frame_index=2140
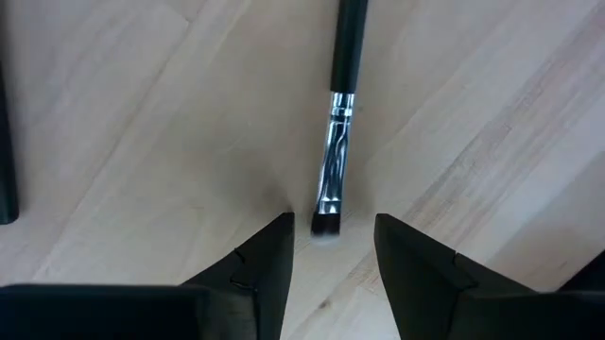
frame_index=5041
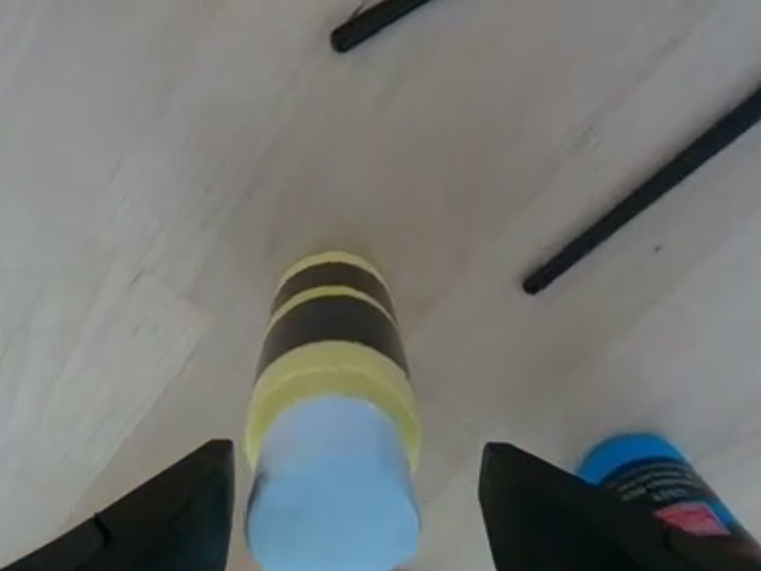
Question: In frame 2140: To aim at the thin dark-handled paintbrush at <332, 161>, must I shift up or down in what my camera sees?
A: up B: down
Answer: A

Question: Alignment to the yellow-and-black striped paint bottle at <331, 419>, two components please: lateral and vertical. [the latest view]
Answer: left 5 mm, up 11 mm

